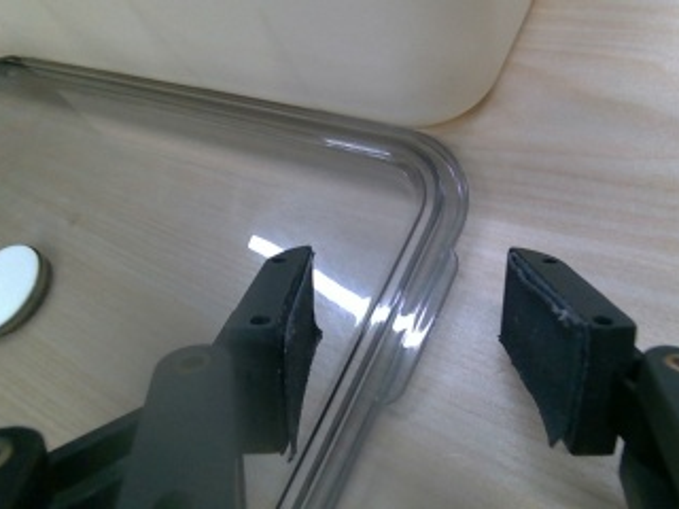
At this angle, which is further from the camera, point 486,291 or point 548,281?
point 486,291

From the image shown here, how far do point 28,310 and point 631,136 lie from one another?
0.679ft

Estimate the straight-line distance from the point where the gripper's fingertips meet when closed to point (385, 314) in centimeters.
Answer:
1.9

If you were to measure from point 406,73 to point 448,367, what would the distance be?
0.269ft

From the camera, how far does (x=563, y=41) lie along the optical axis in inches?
5.91

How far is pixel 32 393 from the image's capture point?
15.7cm

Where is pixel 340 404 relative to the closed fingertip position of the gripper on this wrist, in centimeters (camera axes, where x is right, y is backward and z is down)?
(-1.5, -1.0, 3.1)

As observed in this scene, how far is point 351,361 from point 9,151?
0.20 metres

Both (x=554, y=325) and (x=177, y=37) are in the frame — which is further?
(x=177, y=37)

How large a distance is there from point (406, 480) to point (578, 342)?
61mm

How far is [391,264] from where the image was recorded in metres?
0.14

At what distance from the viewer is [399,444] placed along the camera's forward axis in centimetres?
11.3

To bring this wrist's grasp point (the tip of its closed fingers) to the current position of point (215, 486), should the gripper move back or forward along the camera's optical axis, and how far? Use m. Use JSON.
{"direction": "back", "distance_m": 0.063}

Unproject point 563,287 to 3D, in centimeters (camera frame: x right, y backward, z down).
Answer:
(3.9, -7.7, 0.6)

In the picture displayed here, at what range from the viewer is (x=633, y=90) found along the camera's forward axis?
0.13 metres

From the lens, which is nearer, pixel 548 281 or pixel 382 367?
pixel 548 281

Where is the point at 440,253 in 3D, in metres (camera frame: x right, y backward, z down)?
(0.029, -0.131, 0.000)

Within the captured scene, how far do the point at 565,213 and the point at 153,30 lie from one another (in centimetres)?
15.0

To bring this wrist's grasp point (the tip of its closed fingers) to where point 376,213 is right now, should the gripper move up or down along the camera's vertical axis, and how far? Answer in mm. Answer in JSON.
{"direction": "up", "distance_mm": 21}

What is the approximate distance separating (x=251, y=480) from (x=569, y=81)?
0.15m

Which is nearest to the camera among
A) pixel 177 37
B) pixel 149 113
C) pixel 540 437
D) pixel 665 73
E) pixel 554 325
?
pixel 554 325

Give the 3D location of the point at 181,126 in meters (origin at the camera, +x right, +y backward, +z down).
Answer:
(-0.064, -0.193, -0.053)

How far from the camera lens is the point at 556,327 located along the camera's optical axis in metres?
0.07

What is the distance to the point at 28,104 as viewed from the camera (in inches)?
9.46

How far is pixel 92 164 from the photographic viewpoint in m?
0.20

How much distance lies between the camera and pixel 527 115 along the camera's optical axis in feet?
0.47

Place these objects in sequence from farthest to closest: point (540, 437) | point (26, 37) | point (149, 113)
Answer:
point (26, 37) → point (149, 113) → point (540, 437)
